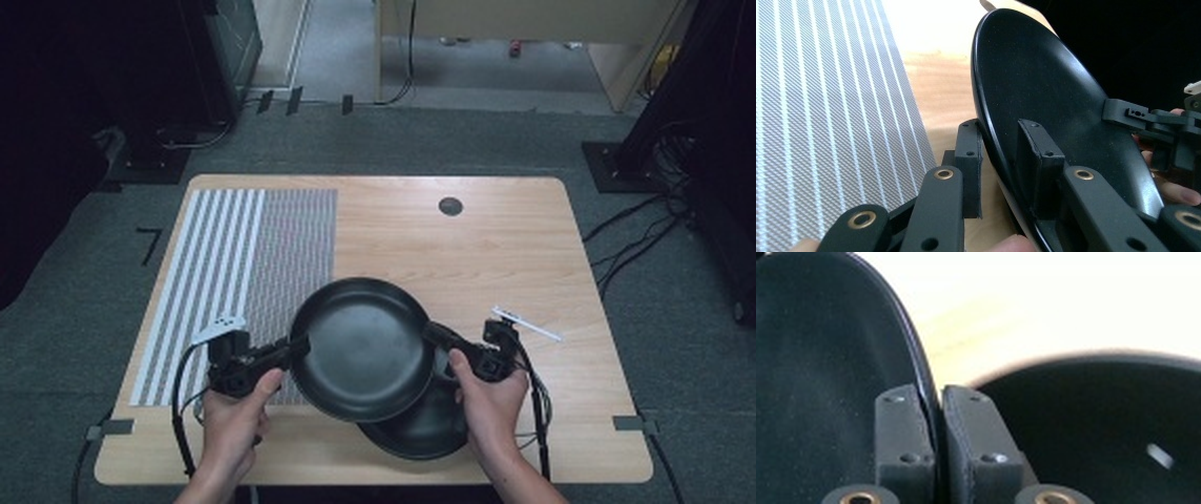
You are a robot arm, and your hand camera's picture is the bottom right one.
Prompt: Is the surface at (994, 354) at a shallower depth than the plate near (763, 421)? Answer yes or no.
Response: no

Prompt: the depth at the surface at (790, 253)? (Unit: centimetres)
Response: 17.6

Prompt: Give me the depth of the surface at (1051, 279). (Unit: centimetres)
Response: 24.0

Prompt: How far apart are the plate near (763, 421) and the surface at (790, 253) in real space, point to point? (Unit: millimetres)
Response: 66

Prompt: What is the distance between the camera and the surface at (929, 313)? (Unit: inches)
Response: 11.7

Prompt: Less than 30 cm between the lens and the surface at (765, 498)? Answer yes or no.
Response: yes

